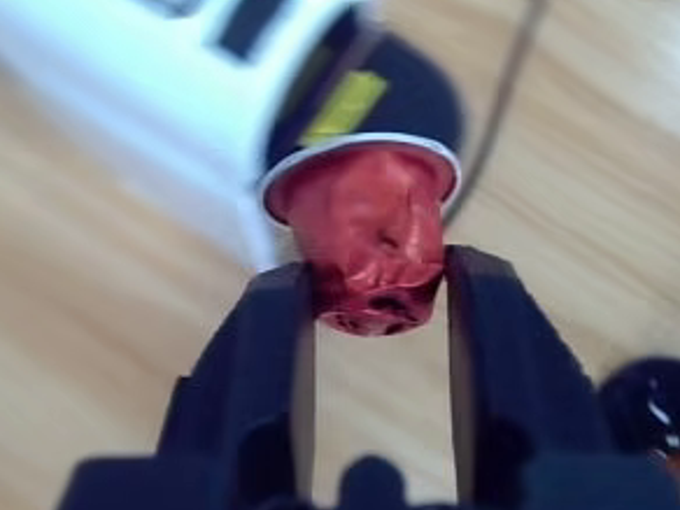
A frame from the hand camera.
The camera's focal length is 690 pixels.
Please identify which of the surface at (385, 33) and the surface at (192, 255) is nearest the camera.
surface at (385, 33)
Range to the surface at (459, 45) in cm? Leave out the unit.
52.3
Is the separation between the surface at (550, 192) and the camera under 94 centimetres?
Yes.
